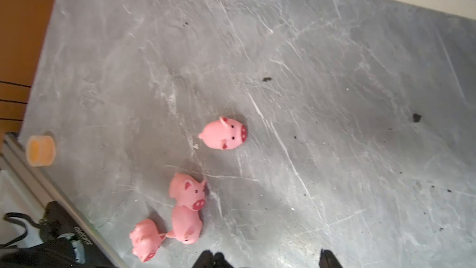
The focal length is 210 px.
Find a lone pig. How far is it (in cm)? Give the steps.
Pixel: (225, 134)
Endpoints: (202, 129), (246, 138)
Apparent size = sqrt((246 - 202)^2 + (138 - 129)^2) = 45 px
Actual size ≈ 4.8 cm
Depth = focal length * actual size / apparent size = 210 * 4.8 / 45 = 22.4 cm
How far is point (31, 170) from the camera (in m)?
0.411
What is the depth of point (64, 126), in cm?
37.1
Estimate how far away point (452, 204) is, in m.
0.171
